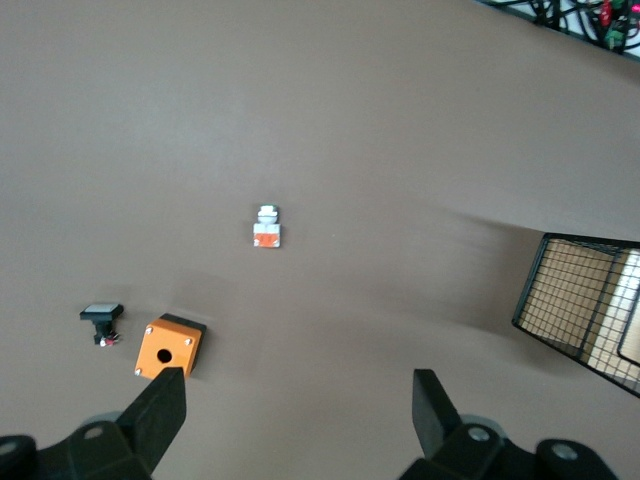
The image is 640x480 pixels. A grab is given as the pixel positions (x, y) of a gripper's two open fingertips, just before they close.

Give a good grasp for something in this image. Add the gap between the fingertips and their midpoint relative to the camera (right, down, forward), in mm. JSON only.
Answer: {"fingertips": [[250, 225], [287, 225]], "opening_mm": 56, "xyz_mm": [-83, -29, 592]}

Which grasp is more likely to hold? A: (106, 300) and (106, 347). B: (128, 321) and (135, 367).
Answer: A

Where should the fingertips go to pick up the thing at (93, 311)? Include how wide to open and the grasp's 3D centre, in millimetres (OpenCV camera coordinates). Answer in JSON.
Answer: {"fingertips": [[103, 349], [106, 298]], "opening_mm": 83, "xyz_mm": [-341, 124, 600]}

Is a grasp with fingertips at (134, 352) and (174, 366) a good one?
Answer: Yes

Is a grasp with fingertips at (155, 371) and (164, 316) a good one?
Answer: Yes

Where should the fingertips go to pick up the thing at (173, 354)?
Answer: [[157, 373], [175, 319]]

